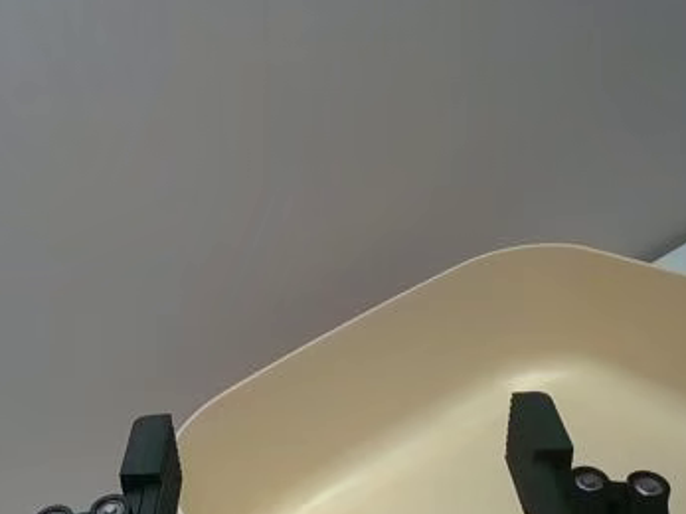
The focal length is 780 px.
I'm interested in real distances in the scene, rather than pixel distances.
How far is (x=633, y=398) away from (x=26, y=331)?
29.8 centimetres

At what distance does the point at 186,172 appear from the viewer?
36.5 cm

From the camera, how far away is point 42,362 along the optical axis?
34.8 cm

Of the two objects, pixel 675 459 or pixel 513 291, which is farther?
pixel 513 291

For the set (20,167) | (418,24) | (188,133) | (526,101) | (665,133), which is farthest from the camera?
(665,133)

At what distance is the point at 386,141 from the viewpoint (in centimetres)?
42.0

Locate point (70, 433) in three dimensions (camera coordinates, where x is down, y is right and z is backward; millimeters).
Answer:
(84, -130, -362)

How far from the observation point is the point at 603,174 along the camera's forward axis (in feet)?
1.679

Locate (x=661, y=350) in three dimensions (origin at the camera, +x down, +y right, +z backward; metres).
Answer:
(0.046, 0.154, -0.383)

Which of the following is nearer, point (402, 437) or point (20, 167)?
point (20, 167)

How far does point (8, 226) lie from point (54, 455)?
0.112 m

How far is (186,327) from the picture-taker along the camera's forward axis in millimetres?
383

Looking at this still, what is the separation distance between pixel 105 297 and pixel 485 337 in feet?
0.676

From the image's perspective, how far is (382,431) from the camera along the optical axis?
41.0 cm

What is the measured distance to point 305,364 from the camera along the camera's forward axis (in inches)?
15.25

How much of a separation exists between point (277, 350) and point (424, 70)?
0.554 ft

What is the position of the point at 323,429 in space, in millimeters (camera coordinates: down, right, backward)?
(88, -10, -394)

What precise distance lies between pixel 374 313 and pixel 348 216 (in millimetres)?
54

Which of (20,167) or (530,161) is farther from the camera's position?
(530,161)

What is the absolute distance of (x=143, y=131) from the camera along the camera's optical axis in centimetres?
35.0

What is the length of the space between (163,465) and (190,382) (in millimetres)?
231

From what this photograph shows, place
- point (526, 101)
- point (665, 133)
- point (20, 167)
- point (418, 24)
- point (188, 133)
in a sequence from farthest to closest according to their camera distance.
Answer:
1. point (665, 133)
2. point (526, 101)
3. point (418, 24)
4. point (188, 133)
5. point (20, 167)

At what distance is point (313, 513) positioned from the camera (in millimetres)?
382
